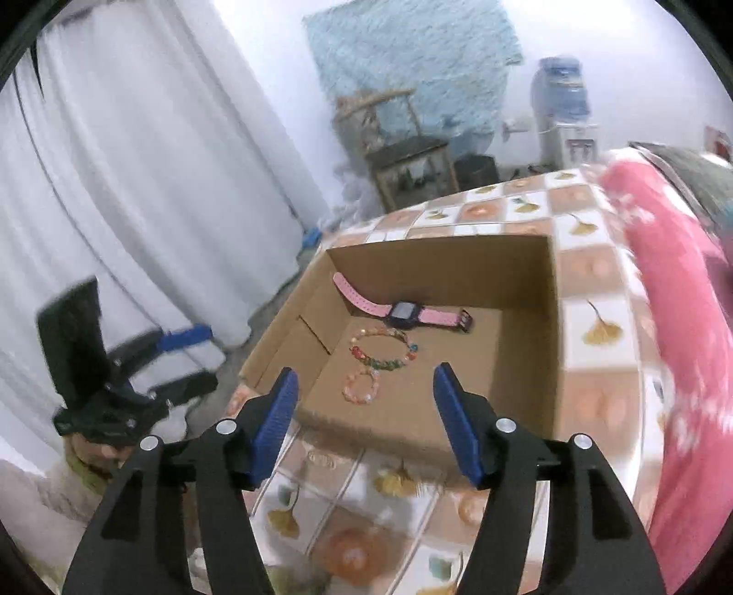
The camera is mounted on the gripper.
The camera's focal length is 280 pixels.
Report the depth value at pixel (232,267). 54.4 inches, roughly.
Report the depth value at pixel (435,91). 52.3 inches, roughly.
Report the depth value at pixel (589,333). 9.6 inches, roughly.
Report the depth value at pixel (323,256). 15.8 inches, roughly.
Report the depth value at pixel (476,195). 21.6 inches, roughly.
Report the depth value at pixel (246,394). 16.2 inches, roughly.
